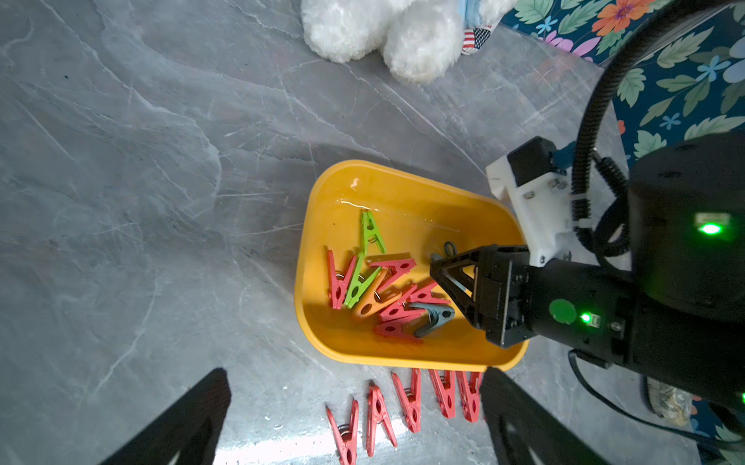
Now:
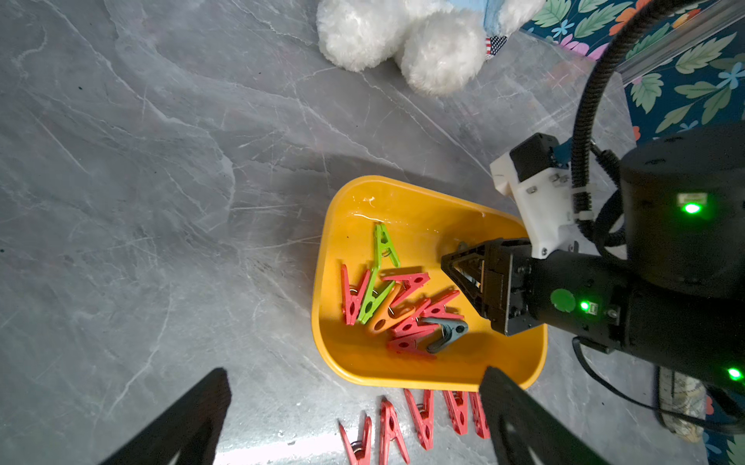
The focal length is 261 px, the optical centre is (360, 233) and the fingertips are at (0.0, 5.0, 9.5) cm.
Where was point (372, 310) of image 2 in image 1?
[359, 294]
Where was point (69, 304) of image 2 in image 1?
[53, 288]
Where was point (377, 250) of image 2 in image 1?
[363, 236]
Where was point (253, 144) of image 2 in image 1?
[239, 133]
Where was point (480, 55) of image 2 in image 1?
[458, 42]
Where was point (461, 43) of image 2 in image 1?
[439, 29]
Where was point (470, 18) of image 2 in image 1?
[447, 5]
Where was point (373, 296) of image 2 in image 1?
[359, 281]
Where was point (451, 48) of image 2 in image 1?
[429, 34]
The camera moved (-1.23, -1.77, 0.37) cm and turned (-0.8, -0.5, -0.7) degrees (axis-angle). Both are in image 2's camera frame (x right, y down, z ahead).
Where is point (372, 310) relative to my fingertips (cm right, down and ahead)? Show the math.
Match in image 1: (359, 294)
Lens distortion: small, but non-square pixels can throw off triangulation
Estimated depth ≈ 26.6 cm
Right of the camera ≈ 1.2 cm
Down from the camera ≈ 7.3 cm
From the fingertips = (right, down, depth) - fingertips = (1.2, 7.3, 26.6) - (0.0, 5.0, 9.5) = (1.2, 2.3, 17.1) cm
Between the fingers? no
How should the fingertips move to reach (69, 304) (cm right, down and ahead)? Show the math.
Match in image 1: (53, 288)
Lens distortion: small
Without the rotation = (53, 288) rotated by (0.8, 0.5, 0.7) degrees = (59, 280)
Shift in y = 280 - 304 = -24 px
Pixels from centre = 280 - 233 = 47 px
Depth = (focal length * move down - pixels from centre * move ahead) / shift = (261 * (-1.77) - 47 * 0.37) / (-24) = (-461.97 - 17.39) / (-24) = -479.36 / (-24) = 20.0 cm
Right of the camera ≈ -22.5 cm
Down from the camera ≈ 5.1 cm
From the fingertips = (right, down, depth) - fingertips = (-22.5, 5.1, 20.0) - (0.0, 5.0, 9.5) = (-22.5, 0.1, 10.5) cm
Between the fingers? no
